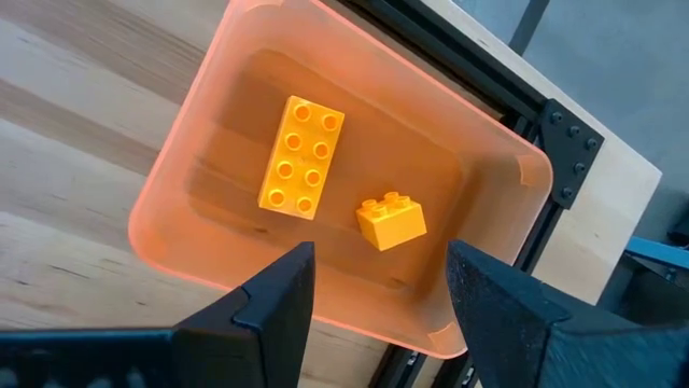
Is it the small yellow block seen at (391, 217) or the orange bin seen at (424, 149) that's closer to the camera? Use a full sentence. From the camera's viewpoint, the closer of the small yellow block seen at (391, 217) and the orange bin seen at (424, 149) is the small yellow block.
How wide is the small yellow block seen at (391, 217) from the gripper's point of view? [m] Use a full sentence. Measured across, the small yellow block seen at (391, 217) comes to 0.040 m.
